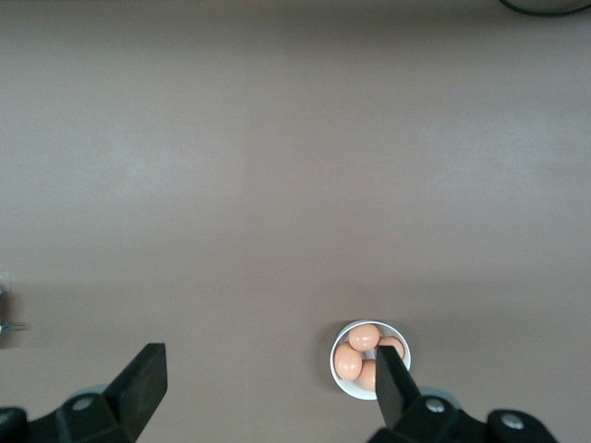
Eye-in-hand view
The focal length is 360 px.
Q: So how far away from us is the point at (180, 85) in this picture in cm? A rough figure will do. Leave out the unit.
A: 54
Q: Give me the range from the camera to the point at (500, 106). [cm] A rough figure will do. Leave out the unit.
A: 55
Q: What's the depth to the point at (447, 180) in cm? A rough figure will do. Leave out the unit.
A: 55
